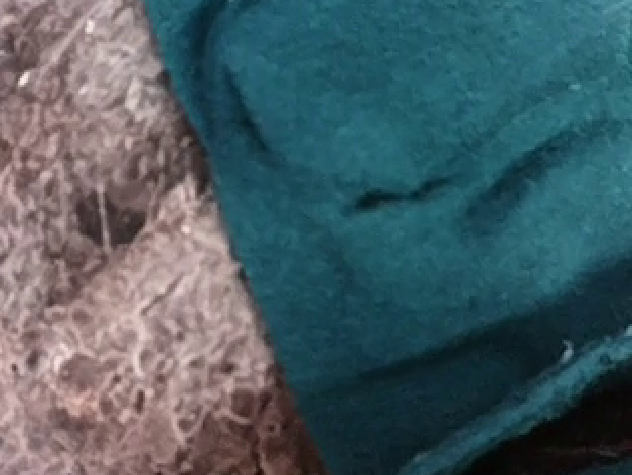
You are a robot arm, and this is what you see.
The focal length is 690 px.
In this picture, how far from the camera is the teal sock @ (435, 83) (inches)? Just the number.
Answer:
3.2
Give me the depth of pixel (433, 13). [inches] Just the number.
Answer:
3.1
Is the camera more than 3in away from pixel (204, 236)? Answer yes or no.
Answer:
yes
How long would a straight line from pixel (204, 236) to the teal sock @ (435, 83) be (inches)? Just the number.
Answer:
1.5
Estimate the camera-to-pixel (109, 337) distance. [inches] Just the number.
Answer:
3.8
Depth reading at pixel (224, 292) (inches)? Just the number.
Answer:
3.8
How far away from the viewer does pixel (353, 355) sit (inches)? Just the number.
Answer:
3.8
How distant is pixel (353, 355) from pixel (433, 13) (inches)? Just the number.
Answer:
1.9
